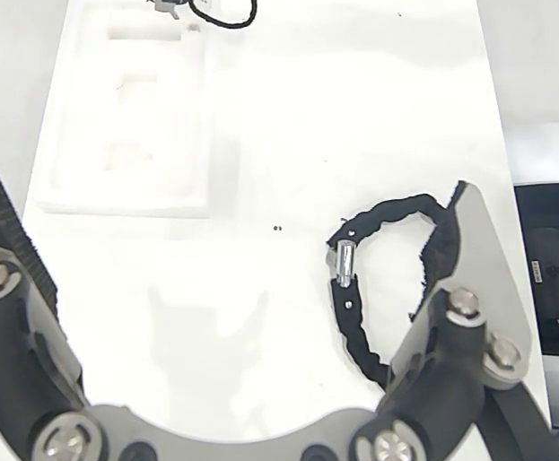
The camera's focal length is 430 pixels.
farther from camera (the lock at pixel <345, 265> vs the spot at pixel <528, 225>)	the spot at pixel <528, 225>
dist the spot at pixel <330, 101> to the lock at pixel <345, 265>	217 mm
further back: the spot at pixel <253, 397> or the spot at pixel <248, 72>	the spot at pixel <248, 72>
the spot at pixel <330, 101> distance from viewpoint	556 mm
the spot at pixel <328, 265> depth value	511 mm
the spot at pixel <269, 361> depth value	483 mm
